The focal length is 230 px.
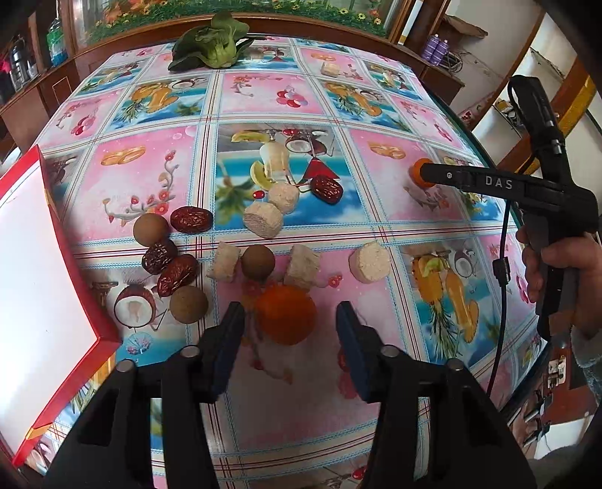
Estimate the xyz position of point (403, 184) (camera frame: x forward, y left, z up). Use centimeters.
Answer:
(21.9, -12.1, 6.7)

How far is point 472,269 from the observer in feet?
0.625

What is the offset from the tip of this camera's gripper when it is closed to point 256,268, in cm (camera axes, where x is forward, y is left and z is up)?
(0.5, 1.9, 2.2)

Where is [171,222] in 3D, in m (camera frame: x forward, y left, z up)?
(0.145, 0.082, 0.017)

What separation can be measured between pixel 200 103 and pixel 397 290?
11.24 inches

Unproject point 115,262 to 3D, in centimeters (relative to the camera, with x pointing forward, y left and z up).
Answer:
(13.3, 12.6, -1.2)

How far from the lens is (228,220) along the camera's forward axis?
0.164 metres

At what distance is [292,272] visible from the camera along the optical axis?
13.3 cm

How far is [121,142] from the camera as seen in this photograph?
18.1 cm

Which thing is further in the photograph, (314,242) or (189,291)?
(314,242)

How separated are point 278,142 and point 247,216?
0.101m

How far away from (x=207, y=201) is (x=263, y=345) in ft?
0.367

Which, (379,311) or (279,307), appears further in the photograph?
(379,311)

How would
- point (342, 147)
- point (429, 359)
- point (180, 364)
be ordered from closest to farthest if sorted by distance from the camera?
point (180, 364)
point (429, 359)
point (342, 147)

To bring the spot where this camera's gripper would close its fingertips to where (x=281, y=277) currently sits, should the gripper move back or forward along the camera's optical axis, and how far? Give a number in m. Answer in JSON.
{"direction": "forward", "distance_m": 0.022}

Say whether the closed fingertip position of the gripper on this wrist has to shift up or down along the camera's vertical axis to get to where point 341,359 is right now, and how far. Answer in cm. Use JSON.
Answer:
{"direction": "down", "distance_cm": 3.8}

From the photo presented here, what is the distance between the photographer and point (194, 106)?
0.219 m

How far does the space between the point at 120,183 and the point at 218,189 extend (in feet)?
0.312

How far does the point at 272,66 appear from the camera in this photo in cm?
30.1

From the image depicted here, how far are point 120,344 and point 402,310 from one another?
0.201 metres

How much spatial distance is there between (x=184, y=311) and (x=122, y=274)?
0.063 meters

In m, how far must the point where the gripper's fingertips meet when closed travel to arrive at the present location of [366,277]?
0.057

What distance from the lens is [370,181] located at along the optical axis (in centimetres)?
20.9

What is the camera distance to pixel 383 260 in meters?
0.154

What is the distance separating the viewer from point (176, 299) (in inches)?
4.60

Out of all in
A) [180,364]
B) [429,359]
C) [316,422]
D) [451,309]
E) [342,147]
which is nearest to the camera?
[180,364]

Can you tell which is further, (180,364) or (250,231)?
(250,231)
